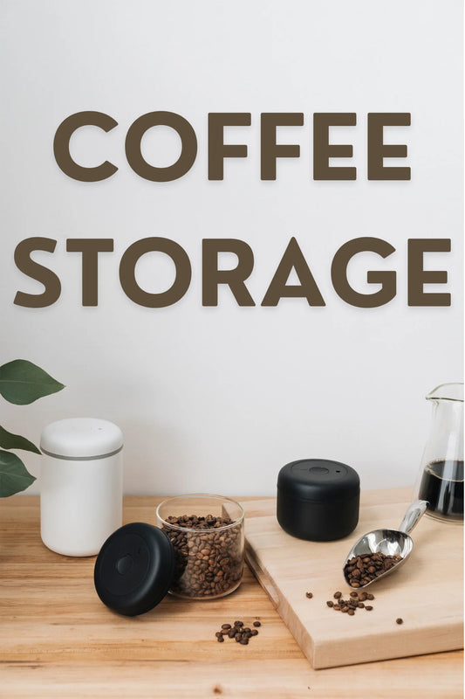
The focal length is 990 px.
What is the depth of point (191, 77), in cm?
155.5
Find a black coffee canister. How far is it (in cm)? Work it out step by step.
Position in the image: (317, 499)
Edge pixels: (277, 487), (358, 510)
Span in the image = √((358 − 277)² + (510 − 487)²) = 84 px
Real span ≈ 11.6 cm
Depth = focal length × real span / span in the image = 990 × 11.6 / 84 = 136.7 cm
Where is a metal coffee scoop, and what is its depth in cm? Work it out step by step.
Position in the image: (388, 542)
Edge pixels: (345, 580), (427, 504)
Span in the image = √((427 − 345)² + (580 − 504)²) = 112 px
Real span ≈ 15.2 cm
Depth = focal length × real span / span in the image = 990 × 15.2 / 112 = 134.4 cm
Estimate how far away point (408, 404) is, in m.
1.643
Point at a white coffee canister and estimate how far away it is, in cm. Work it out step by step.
Position in the image: (80, 484)
Edge pixels: (75, 554), (85, 418)
Span in the image = √((85 − 75)² + (554 − 418)²) = 136 px
Real span ≈ 19.1 cm
Depth = focal length × real span / span in the image = 990 × 19.1 / 136 = 139.0 cm
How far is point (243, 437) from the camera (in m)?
1.641
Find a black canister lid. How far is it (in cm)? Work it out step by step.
Position in the image: (134, 569)
Edge pixels: (118, 612), (151, 524)
Span in the image = √((151 − 118)² + (612 − 524)²) = 94 px
Real span ≈ 11.9 cm
Depth = focal length × real span / span in the image = 990 × 11.9 / 94 = 125.3 cm
